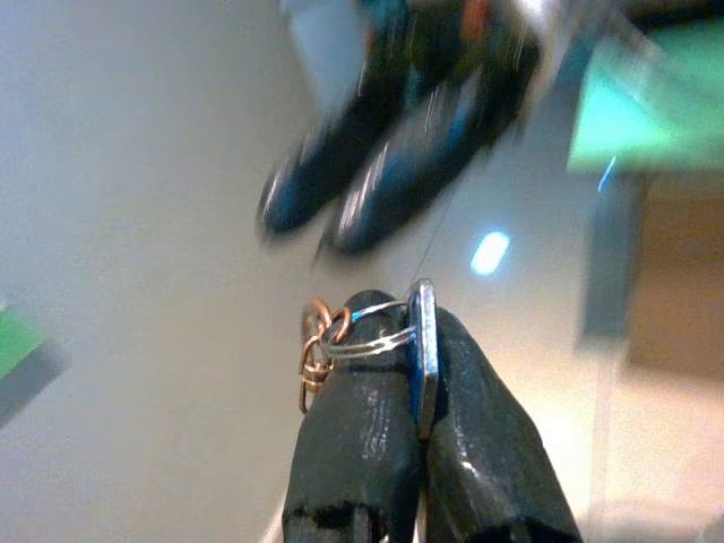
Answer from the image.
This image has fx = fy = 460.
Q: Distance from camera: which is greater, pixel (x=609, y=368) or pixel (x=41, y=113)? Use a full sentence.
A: Checking pixel (x=609, y=368) against pixel (x=41, y=113), the farther from the camera turns out to be pixel (x=609, y=368).
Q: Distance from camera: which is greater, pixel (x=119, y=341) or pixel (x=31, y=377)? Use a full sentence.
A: Checking pixel (x=119, y=341) against pixel (x=31, y=377), the farther from the camera turns out to be pixel (x=119, y=341).
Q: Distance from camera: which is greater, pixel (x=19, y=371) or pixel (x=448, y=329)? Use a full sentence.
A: Checking pixel (x=19, y=371) against pixel (x=448, y=329), the farther from the camera turns out to be pixel (x=19, y=371).
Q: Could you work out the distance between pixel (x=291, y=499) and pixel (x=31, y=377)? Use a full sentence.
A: Pixel (x=291, y=499) and pixel (x=31, y=377) sit about 21.9 inches from each other.
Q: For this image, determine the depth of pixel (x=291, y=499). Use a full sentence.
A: From the viewpoint of this photo, pixel (x=291, y=499) is 2.4 inches away.
